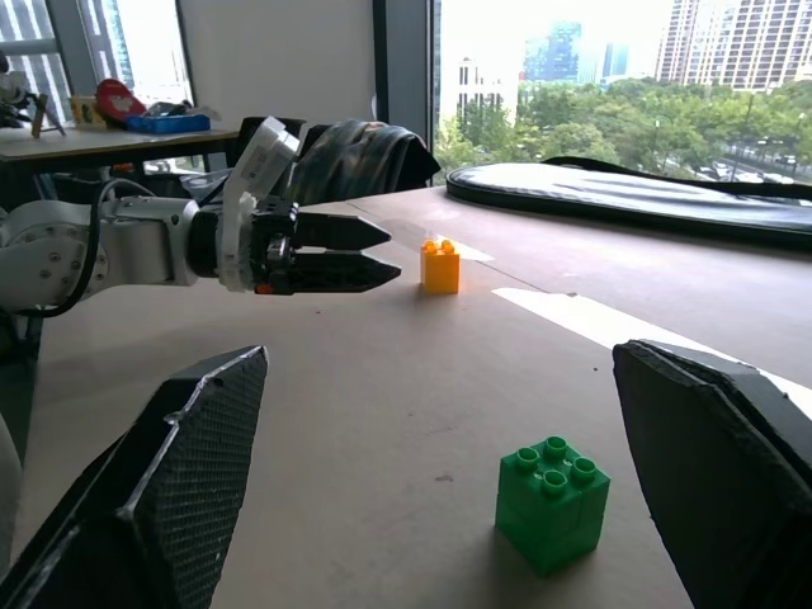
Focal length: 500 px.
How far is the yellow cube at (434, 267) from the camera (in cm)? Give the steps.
Real span: about 3.3 cm
Edges: (421, 267), (459, 267)
Apparent span = 459 - 421 = 38 px
Distance from the camera = focal length * real span / apparent span = 500 * 3.3 / 38 = 43.4 cm
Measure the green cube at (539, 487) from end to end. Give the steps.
Real span: about 5.3 cm
Edges: (510, 454), (593, 549)
Apparent span = sqrt((593 - 510)^2 + (549 - 454)^2) = 126 px
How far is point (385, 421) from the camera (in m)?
0.290
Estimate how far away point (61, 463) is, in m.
0.270
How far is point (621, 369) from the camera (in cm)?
9.9
